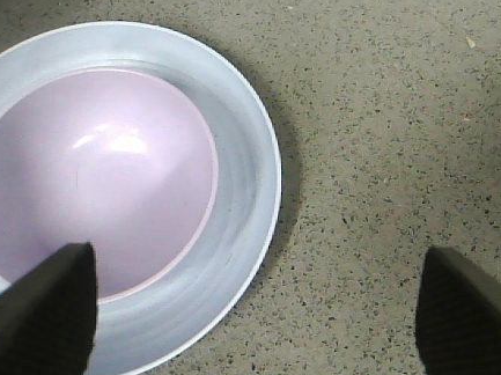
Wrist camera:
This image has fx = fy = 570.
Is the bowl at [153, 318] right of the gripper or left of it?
From what I can see, left.
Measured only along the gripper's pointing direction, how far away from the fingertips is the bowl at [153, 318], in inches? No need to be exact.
Looks like 6 inches.
